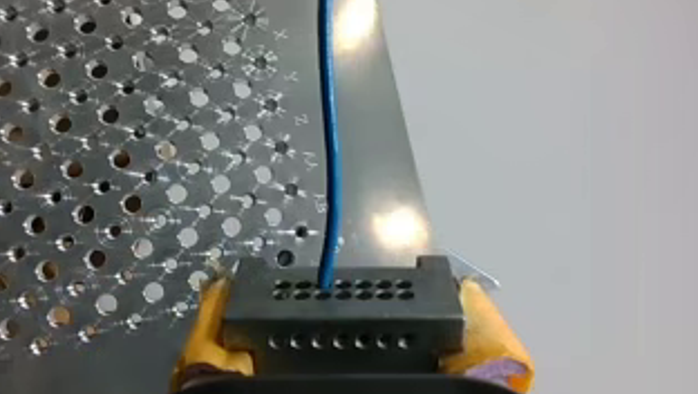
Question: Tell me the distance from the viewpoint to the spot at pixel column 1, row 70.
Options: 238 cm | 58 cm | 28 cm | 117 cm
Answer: 28 cm

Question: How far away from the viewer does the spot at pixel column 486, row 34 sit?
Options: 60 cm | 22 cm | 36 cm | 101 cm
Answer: 36 cm

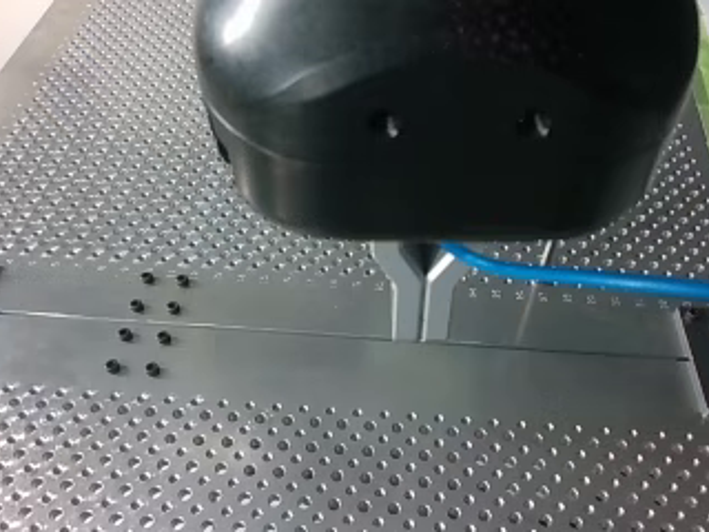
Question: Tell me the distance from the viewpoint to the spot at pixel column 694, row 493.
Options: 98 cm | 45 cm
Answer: 45 cm

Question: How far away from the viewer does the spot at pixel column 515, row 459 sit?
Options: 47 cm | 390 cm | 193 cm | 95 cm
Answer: 47 cm

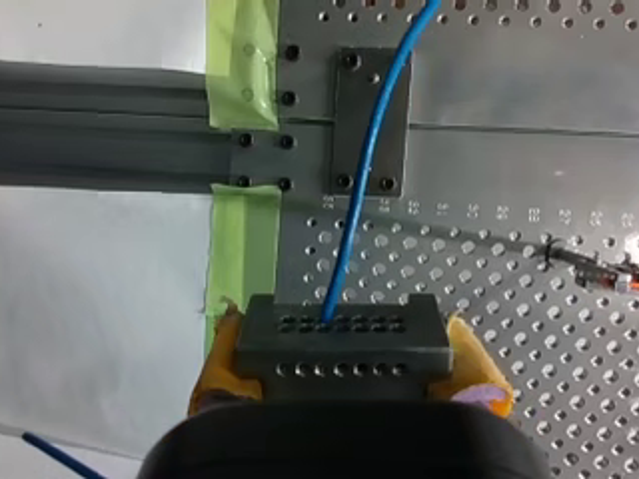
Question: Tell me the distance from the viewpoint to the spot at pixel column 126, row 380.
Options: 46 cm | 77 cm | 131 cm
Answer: 46 cm

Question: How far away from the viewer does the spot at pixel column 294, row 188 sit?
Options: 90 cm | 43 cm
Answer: 43 cm

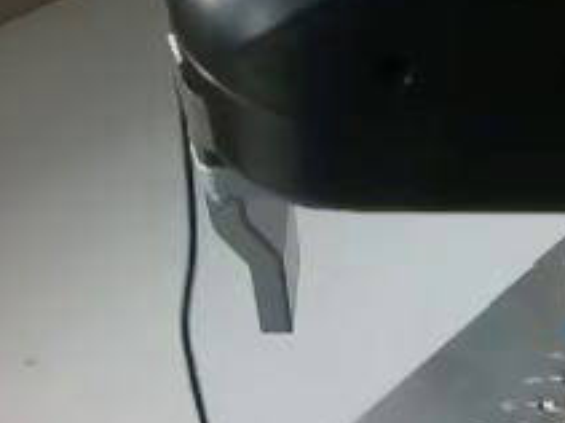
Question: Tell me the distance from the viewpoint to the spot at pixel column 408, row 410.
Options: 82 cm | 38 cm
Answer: 38 cm

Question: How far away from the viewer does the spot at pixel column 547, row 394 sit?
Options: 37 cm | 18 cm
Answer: 37 cm

